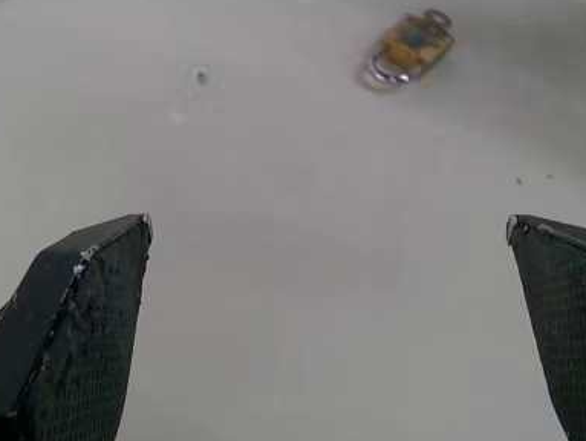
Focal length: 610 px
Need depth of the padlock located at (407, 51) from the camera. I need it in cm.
23.7 centimetres

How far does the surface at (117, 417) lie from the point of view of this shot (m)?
0.081 metres

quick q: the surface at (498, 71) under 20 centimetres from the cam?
nope

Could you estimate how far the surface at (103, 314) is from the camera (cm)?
7.7 centimetres

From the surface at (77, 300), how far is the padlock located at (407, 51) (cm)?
19.7 centimetres

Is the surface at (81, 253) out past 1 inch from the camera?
yep

